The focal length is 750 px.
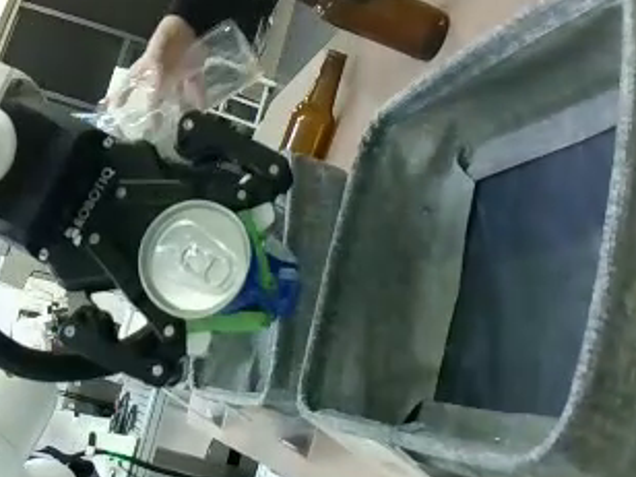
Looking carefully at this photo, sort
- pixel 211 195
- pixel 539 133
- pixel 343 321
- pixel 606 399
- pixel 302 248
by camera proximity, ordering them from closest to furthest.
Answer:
pixel 606 399 → pixel 211 195 → pixel 539 133 → pixel 343 321 → pixel 302 248

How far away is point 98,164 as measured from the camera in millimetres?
342

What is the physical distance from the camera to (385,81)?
0.80 metres

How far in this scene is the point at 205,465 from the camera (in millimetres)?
2625

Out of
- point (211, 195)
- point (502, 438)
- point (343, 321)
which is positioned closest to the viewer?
point (211, 195)

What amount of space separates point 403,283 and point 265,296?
8.38 inches

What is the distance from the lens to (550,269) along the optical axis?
0.41 meters

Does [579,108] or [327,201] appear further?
[327,201]

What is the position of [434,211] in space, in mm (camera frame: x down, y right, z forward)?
(-20, 87, 545)

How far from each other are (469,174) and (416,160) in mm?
42

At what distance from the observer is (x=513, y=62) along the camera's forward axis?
1.319 ft

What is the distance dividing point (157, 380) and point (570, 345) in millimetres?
212

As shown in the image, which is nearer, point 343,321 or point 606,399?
point 606,399

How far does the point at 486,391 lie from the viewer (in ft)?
1.42

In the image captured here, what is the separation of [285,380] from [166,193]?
0.28m

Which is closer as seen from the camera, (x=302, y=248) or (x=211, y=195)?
(x=211, y=195)

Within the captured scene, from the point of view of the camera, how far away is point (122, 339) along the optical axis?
1.097 ft

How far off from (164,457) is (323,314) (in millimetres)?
2192

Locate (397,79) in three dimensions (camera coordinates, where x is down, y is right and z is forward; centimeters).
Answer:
(-16.7, 8.6, 76.8)

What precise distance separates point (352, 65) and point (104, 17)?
17.376ft

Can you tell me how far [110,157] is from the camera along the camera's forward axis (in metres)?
0.34

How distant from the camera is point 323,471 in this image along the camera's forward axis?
2.100 ft

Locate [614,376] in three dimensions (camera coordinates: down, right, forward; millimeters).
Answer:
(47, 108, 251)
